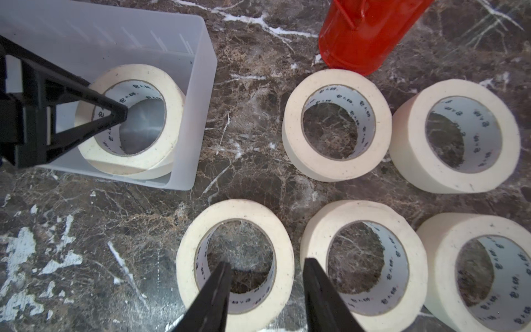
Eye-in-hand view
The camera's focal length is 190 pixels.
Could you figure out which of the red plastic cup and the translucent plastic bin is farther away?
The translucent plastic bin

